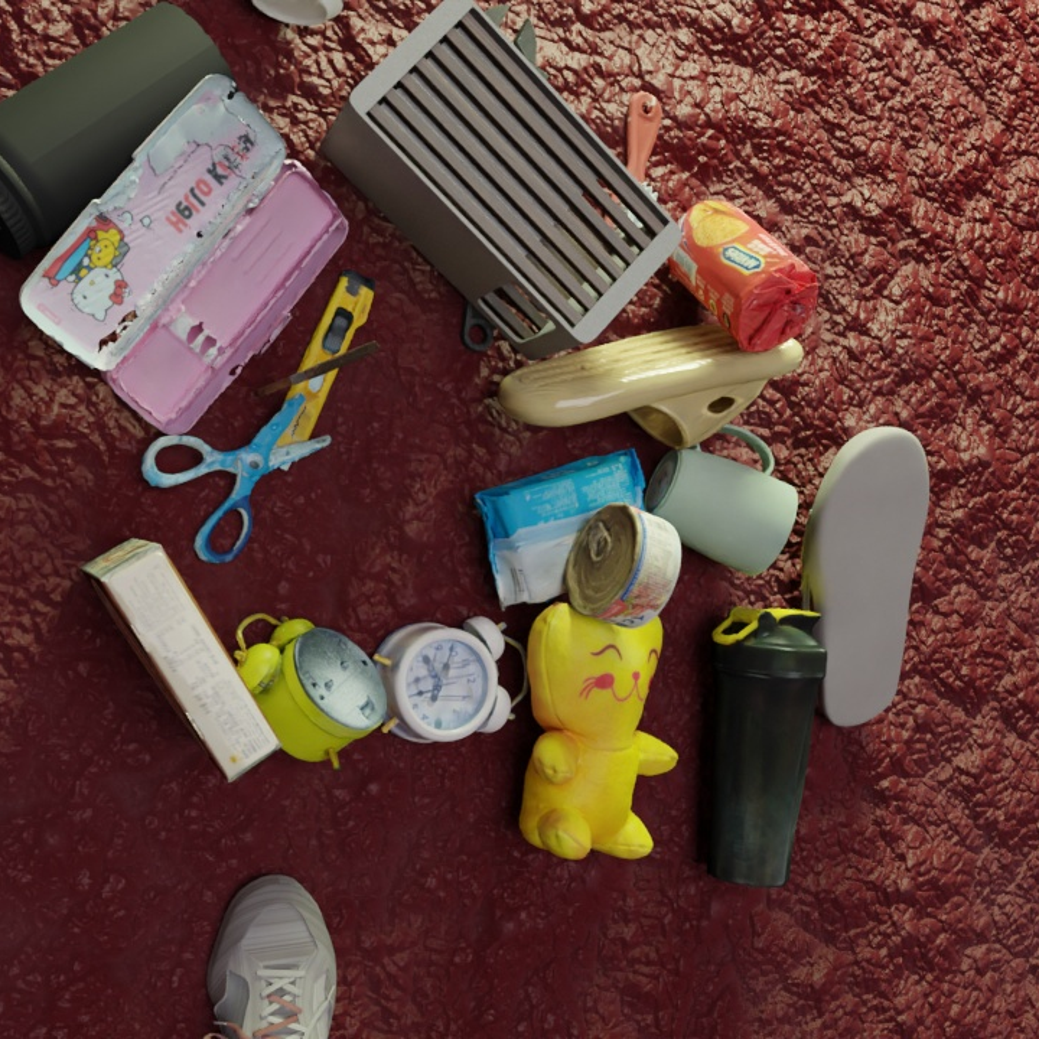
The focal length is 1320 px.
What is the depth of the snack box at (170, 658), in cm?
83.5
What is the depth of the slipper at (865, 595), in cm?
114.9
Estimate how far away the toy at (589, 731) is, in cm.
100.8
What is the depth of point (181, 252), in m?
0.854
